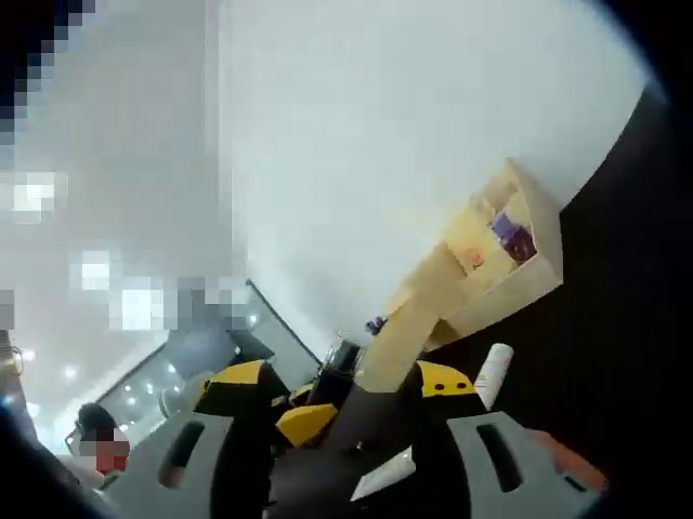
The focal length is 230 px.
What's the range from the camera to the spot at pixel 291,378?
97.1in
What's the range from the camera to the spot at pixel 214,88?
33.1in
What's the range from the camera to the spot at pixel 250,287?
112.7in
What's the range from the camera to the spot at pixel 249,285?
112.8in
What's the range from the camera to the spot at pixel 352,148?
22.9in
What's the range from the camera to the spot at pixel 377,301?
37.1in
